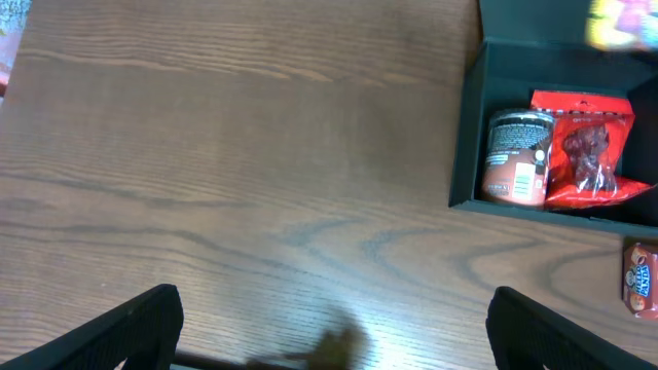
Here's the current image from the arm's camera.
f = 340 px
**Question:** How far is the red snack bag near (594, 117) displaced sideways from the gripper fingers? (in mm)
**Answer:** 301 millimeters right

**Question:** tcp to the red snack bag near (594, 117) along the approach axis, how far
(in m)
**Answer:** 0.303 meters

